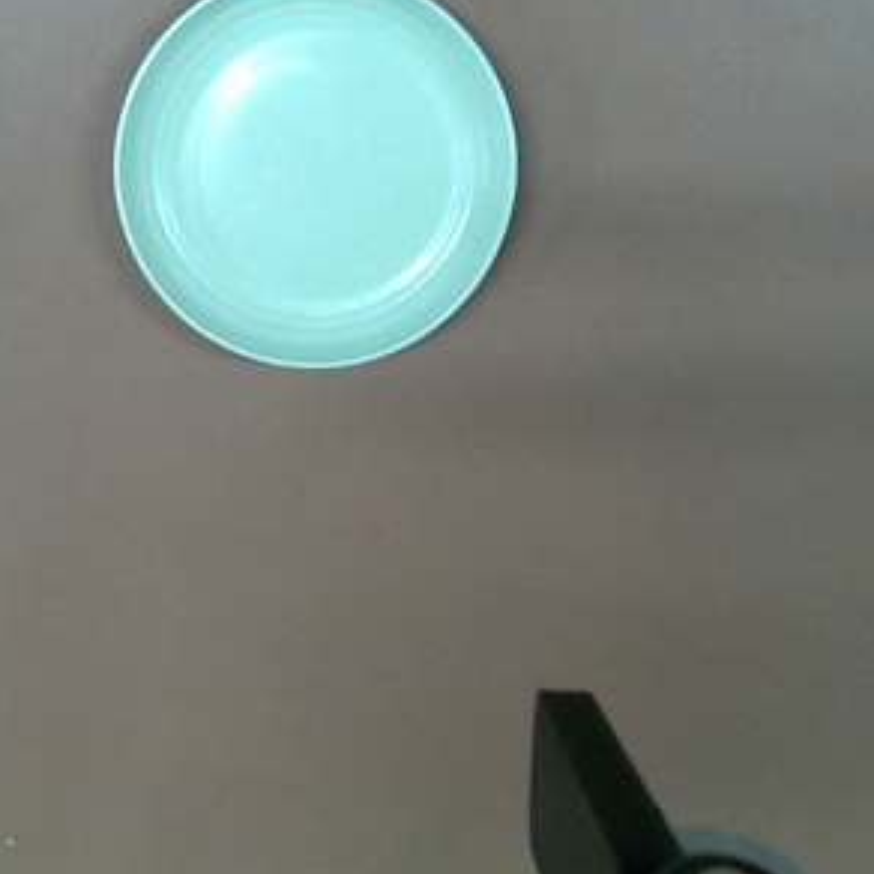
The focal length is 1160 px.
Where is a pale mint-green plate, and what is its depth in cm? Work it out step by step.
Position in the image: (312, 169)
Edge pixels: (115, 166), (516, 166)
Apparent size = 516 − 115 = 401 px
Actual size ≈ 19.9 cm
Depth = focal length × actual size ÷ apparent size = 1160 × 19.9 ÷ 401 = 57.6 cm
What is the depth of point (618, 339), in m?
0.612
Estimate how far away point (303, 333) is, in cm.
60.2
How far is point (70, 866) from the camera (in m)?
0.688
